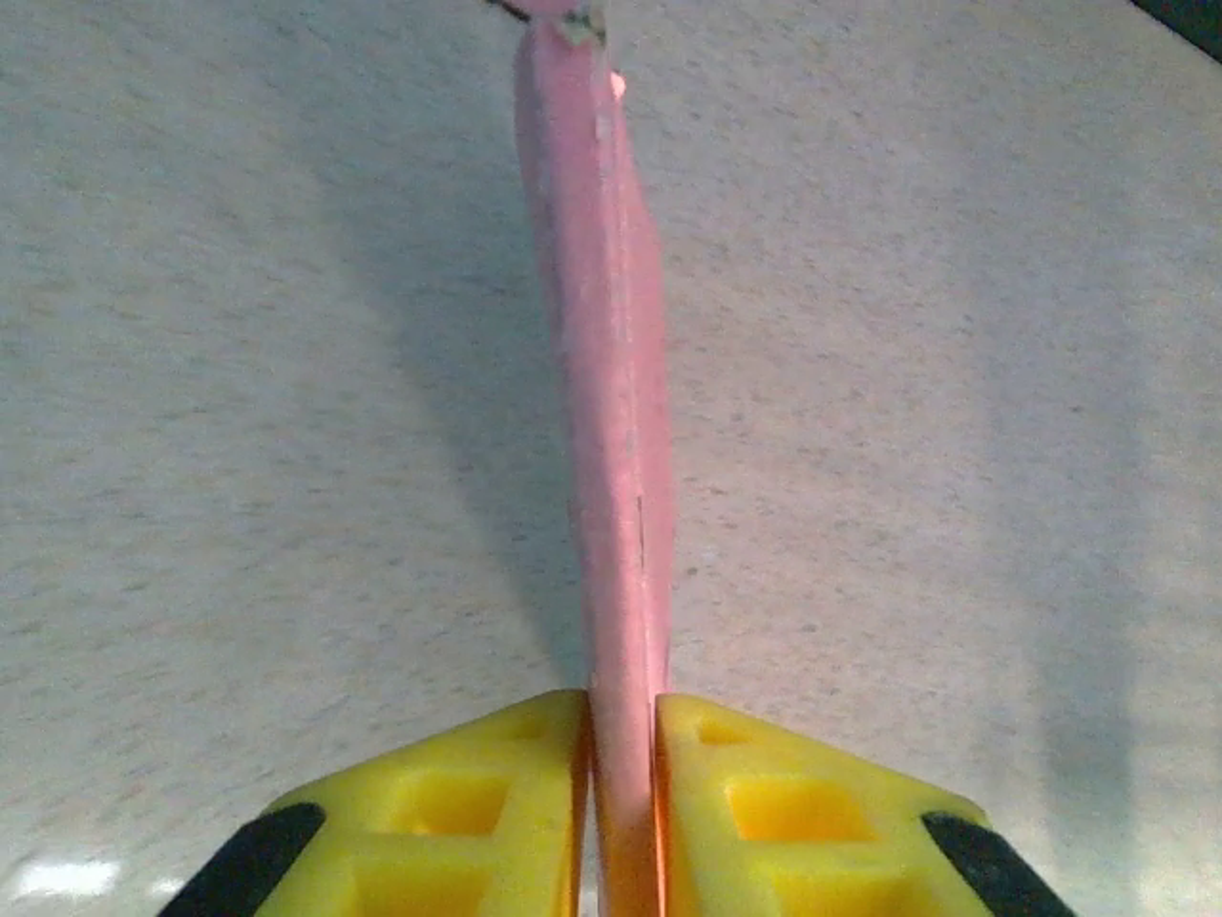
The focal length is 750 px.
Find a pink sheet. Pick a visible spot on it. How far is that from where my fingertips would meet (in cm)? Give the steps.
Where the fingertips would meet: pixel (621, 730), depth ≈ 9.3 cm
Pink sheet: pixel (596, 239), depth ≈ 7.4 cm
Forward = object depth − fingertip depth = 7.4 − 9.3 = -1.9 cm
Right of the fingertips ≈ -0.3 cm
Down from the fingertips ≈ -5.6 cm
Distance = √(forward² + right² + down²) = √((-1.9)² + (-0.3)² + (-5.6)²) = 5.9 cm
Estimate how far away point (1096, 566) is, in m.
0.48
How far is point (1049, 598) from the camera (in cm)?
46.3
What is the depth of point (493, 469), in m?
0.32
